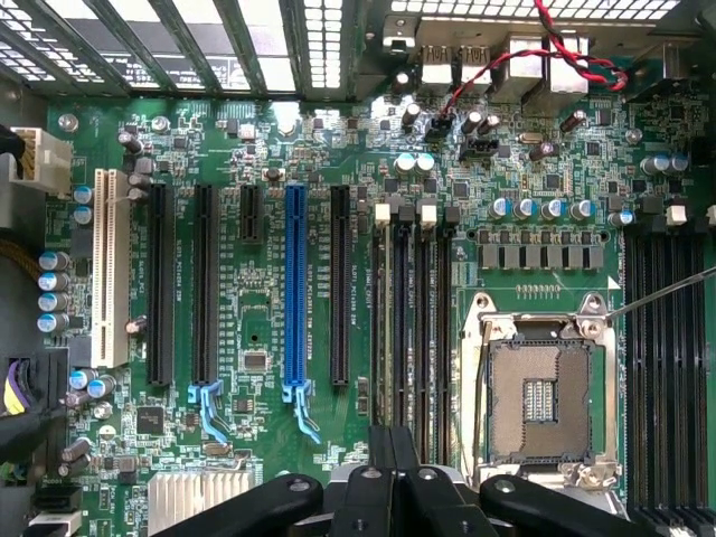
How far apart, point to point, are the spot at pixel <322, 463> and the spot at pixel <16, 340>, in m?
~0.147 m
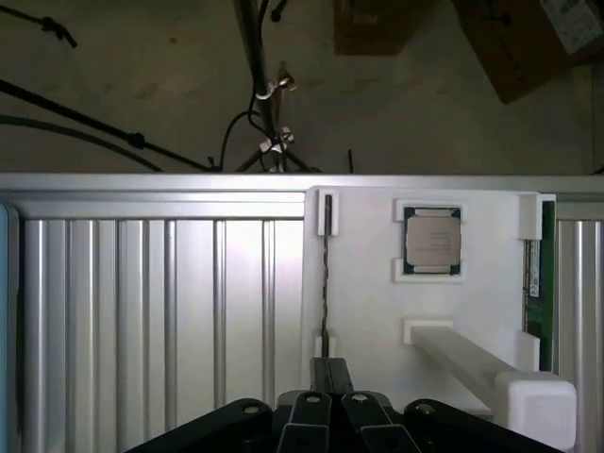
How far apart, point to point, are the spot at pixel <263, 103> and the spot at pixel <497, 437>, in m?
~0.477 m
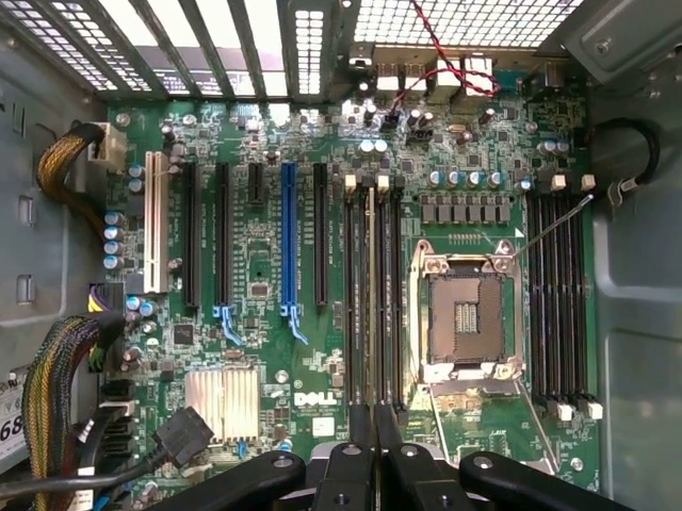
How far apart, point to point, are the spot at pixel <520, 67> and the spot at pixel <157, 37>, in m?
~0.220 m
